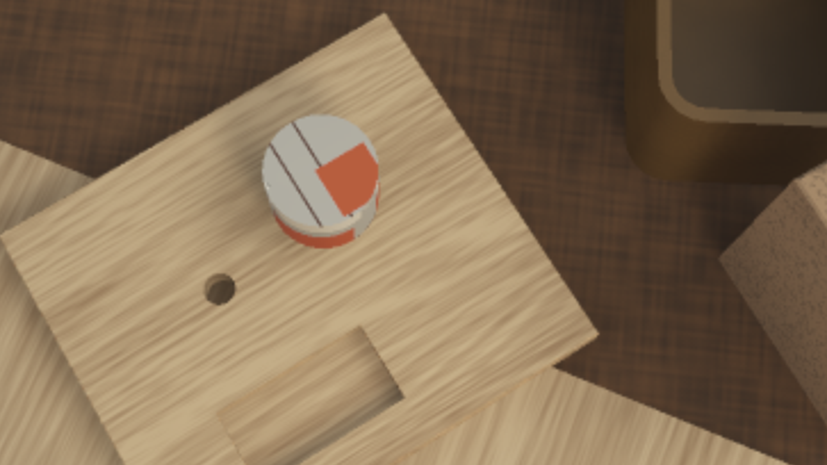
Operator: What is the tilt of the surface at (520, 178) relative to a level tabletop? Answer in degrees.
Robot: 0 degrees
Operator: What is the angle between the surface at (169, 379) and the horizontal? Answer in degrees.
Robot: 0 degrees
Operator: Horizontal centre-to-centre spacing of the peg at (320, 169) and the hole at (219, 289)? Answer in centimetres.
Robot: 4 centimetres
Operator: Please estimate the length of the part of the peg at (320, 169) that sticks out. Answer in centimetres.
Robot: 3 centimetres
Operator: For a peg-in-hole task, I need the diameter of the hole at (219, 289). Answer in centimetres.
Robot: 1 centimetre
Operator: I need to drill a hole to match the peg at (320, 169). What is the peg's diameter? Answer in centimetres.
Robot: 3 centimetres
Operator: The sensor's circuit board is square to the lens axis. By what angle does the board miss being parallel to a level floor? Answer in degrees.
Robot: 14 degrees
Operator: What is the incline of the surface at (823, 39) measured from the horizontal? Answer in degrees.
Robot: 0 degrees
